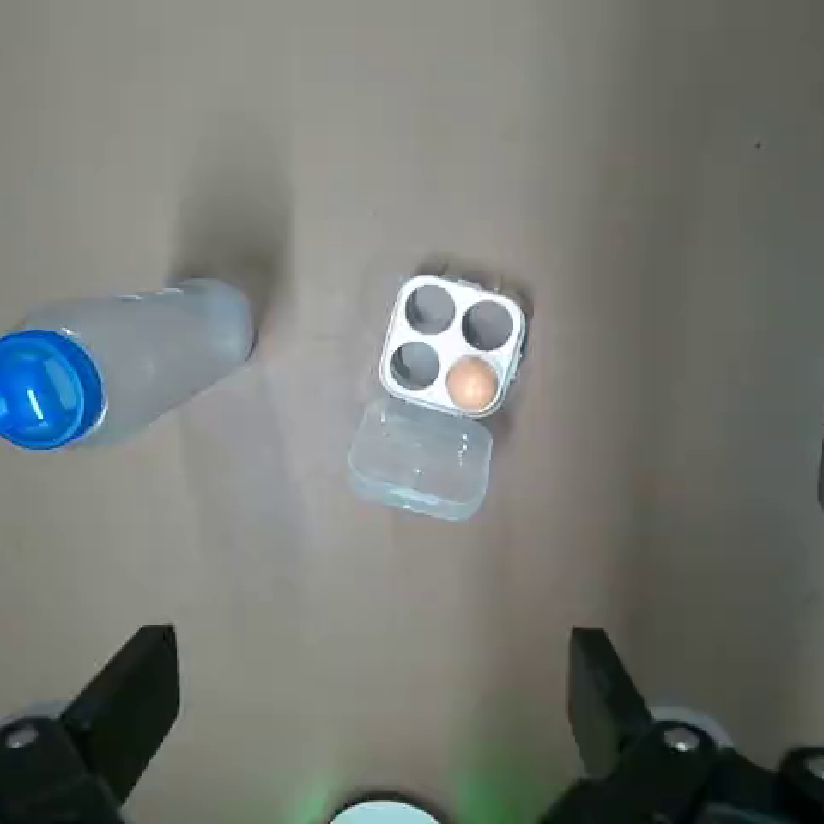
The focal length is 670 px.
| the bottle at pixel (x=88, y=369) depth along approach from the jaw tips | 0.198 meters |
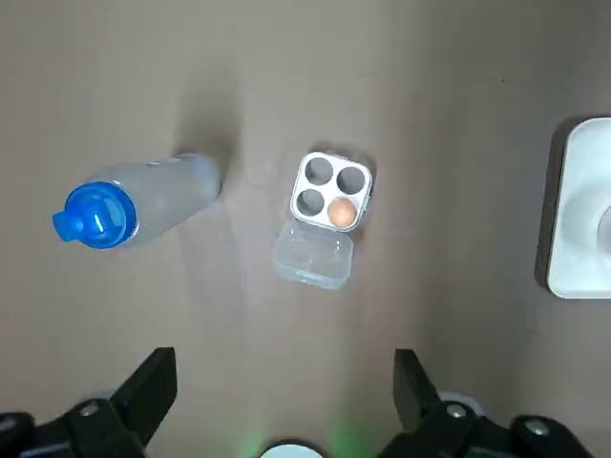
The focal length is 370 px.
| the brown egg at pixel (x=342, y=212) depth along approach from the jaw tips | 0.366 meters |
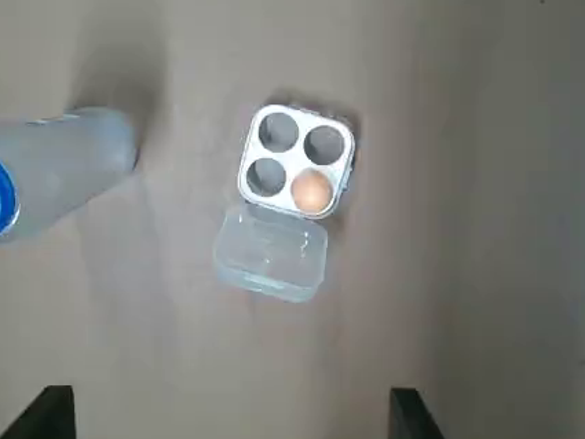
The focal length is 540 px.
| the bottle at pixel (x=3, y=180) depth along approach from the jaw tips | 0.197 meters |
